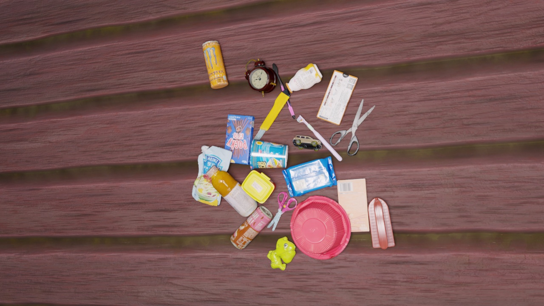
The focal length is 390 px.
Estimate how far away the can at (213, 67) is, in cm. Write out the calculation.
Opposite edges: (209, 40), (220, 88)
True span ~ 15.8 cm
Span in pixels = sqrt((220 - 209)**2 + (88 - 40)**2) = 49 px
Distance from the camera = focal length * true span / span in pixels = 390 * 15.8 / 49 = 125.8 cm
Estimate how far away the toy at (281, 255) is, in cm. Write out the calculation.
Opposite edges: (292, 242), (272, 268)
True span ~ 10.3 cm
Span in pixels = sqrt((292 - 272)**2 + (268 - 242)**2) = 33 px
Distance from the camera = focal length * true span / span in pixels = 390 * 10.3 / 33 = 121.7 cm
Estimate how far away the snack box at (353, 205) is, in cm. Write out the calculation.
Opposite edges: (351, 179), (354, 232)
True span ~ 15.9 cm
Span in pixels = sqrt((354 - 351)**2 + (232 - 179)**2) = 53 px
Distance from the camera = focal length * true span / span in pixels = 390 * 15.9 / 53 = 117.0 cm
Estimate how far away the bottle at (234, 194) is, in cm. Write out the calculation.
Opposite edges: (209, 169), (252, 212)
True span ~ 19.1 cm
Span in pixels = sqrt((252 - 209)**2 + (212 - 169)**2) = 61 px
Distance from the camera = focal length * true span / span in pixels = 390 * 19.1 / 61 = 122.1 cm
